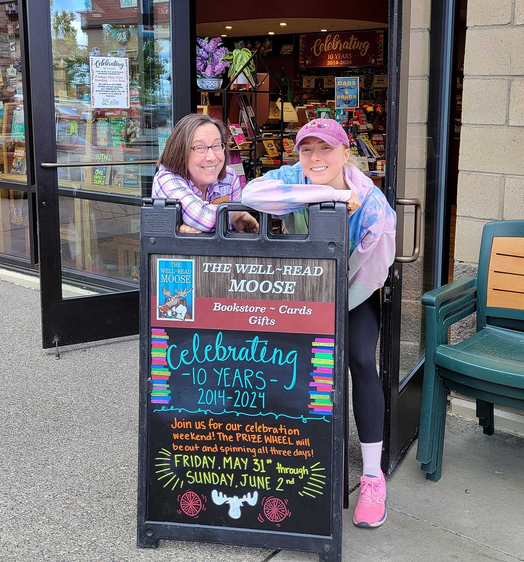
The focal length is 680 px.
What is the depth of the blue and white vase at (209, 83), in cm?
568.8
